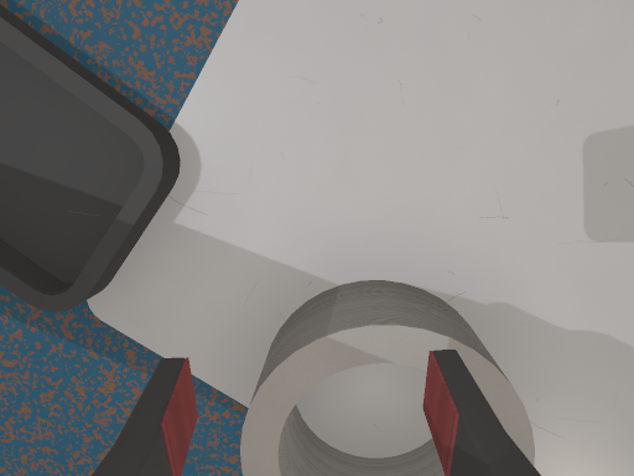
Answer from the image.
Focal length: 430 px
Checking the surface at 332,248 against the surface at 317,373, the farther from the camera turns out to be the surface at 332,248.
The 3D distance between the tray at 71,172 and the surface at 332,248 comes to 12 centimetres.
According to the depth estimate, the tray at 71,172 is 18 centimetres from the camera.
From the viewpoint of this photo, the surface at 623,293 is 18 centimetres away.
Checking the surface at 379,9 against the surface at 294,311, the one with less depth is the surface at 379,9.
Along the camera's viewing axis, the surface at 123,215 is 17 centimetres out.
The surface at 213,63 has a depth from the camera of 17 centimetres.
